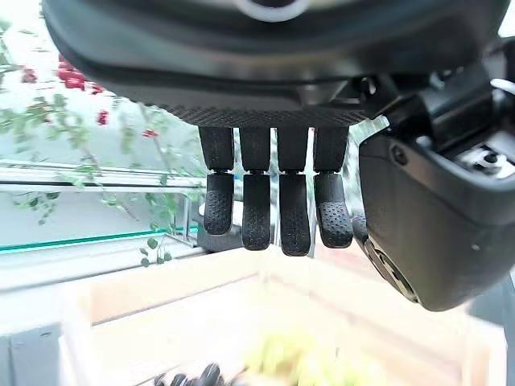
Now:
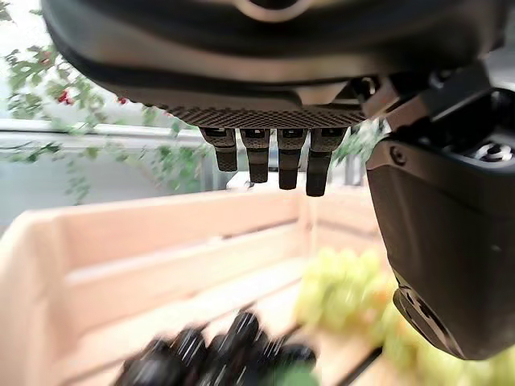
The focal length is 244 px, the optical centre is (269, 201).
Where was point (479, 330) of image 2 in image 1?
on the gripper
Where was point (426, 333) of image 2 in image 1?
on the gripper
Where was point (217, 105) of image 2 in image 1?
on the gripper
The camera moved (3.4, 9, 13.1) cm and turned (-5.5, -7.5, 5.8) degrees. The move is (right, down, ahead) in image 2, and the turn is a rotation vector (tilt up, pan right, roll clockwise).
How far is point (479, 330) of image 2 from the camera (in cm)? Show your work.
Same point in image 1: it moves with the camera, so can't triangulate
Estimated depth ≈ 7.2 cm
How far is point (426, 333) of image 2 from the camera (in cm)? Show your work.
Same point in image 1: it moves with the camera, so can't triangulate
Estimated depth ≈ 9.4 cm
